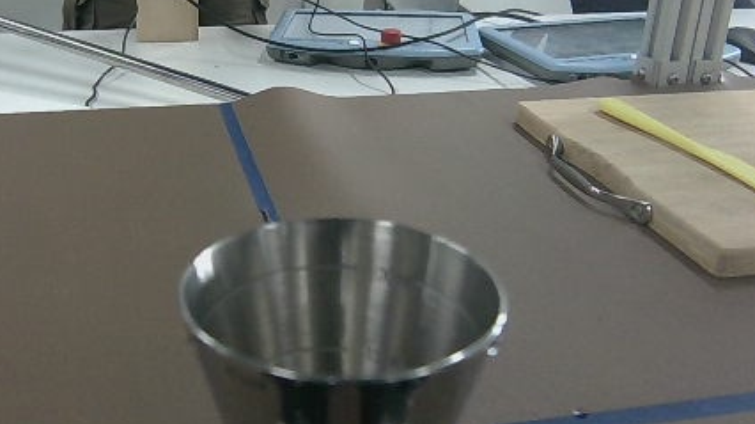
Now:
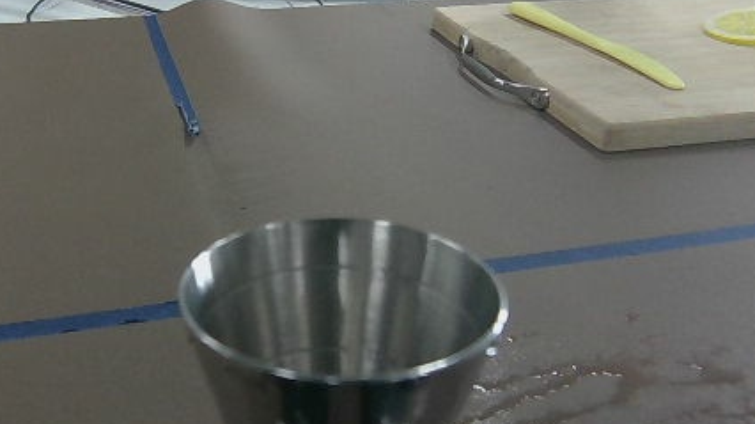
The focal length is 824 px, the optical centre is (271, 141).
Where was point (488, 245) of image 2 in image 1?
[603, 391]
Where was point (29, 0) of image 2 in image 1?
[95, 71]
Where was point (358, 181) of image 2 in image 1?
hidden
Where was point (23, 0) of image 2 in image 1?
[90, 71]
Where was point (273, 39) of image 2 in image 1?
[353, 133]
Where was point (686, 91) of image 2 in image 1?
out of view
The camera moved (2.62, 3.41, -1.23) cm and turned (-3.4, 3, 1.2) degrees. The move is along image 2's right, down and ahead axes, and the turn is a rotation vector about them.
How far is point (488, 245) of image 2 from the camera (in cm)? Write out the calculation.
Same point in image 1: (603, 391)
Lens distortion: small
With the camera's turn undone = (603, 391) rotated by (3.4, -3, -1.2) degrees = (554, 328)
Shift in y = 328 - 245 = 83 px
Pixels from centre = 328 - 141 = 187 px
Depth = (focal length × move down - pixels from centre × move ahead) / shift = (824 × 3.41 - 187 × (-1.23)) / 83 = (2809.84 - (-230.01)) / 83 = 3039.85 / 83 = 36.6 cm
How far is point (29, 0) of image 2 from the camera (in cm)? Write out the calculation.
Same point in image 1: (95, 71)
Lens distortion: small
With the camera's turn undone = (95, 71) rotated by (3.4, -3, -1.2) degrees = (46, 24)
Shift in y = 24 - 0 = 24 px
Pixels from centre = 24 - 141 = -117 px
Depth = (focal length × move down - pixels from centre × move ahead) / shift = (824 × 3.41 - (-117) × (-1.23)) / 24 = (2809.84 - 143.91) / 24 = 2665.93 / 24 = 111.1 cm
